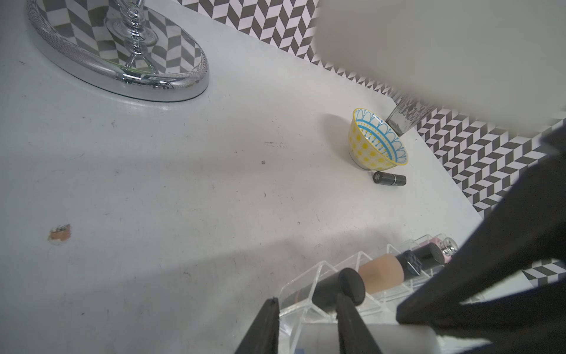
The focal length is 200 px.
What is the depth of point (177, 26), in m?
0.26
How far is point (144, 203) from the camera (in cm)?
15.6
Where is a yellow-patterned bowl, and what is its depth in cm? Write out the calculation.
Location: (370, 127)
Edge pixels: (367, 109), (382, 170)
Size in pixels = √((382 - 367)² + (170 - 109)²) = 63 px
Real size ≈ 11.4 cm
Distance from the camera = focal length · real size / size in pixels = 200 · 11.4 / 63 = 36.2 cm
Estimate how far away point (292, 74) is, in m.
0.42
